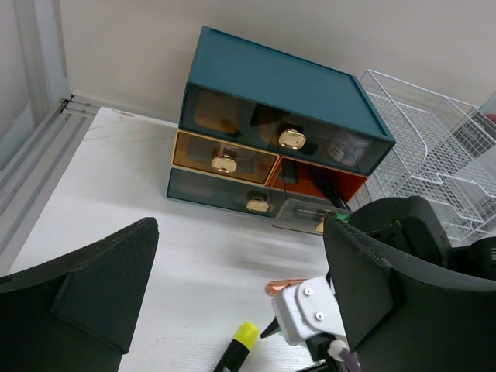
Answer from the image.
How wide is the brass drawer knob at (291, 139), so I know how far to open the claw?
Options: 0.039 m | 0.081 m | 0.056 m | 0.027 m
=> 0.039 m
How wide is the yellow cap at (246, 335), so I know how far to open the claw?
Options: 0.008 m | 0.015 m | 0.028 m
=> 0.028 m
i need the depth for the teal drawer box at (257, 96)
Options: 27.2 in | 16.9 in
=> 16.9 in
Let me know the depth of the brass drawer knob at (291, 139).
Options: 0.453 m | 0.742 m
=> 0.453 m
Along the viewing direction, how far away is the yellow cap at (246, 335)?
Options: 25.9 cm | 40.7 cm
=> 40.7 cm
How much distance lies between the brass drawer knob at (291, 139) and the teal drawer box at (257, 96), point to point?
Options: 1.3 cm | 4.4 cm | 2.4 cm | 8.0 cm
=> 8.0 cm
